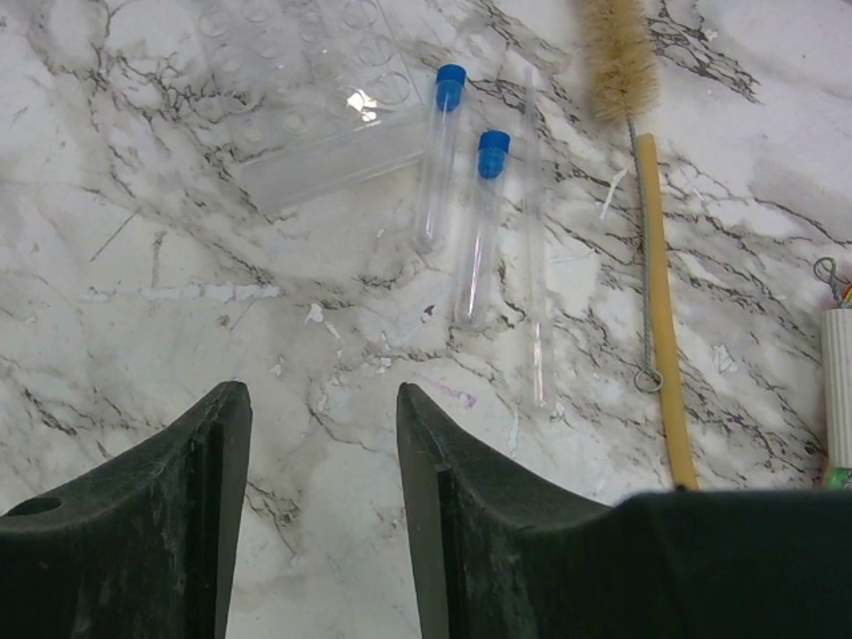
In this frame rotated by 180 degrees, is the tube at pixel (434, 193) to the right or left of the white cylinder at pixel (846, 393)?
Right
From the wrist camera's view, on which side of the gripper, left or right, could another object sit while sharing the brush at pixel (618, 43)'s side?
Right
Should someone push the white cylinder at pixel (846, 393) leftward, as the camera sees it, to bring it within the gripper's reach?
Yes
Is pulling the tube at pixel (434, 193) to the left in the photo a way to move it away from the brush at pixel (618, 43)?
Yes
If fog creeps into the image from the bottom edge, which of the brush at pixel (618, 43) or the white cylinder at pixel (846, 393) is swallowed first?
The white cylinder
